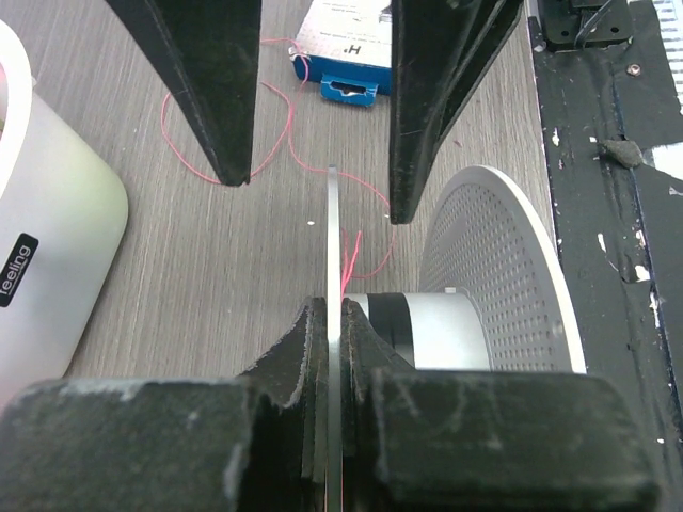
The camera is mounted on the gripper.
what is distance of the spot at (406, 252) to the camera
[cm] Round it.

33 centimeters

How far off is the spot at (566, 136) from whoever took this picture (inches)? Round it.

13 inches

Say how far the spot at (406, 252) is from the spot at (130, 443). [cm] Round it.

30 centimeters

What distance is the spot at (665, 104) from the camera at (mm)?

336 millimeters

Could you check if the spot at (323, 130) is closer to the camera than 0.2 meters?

No

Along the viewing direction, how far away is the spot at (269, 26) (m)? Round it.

0.42 meters

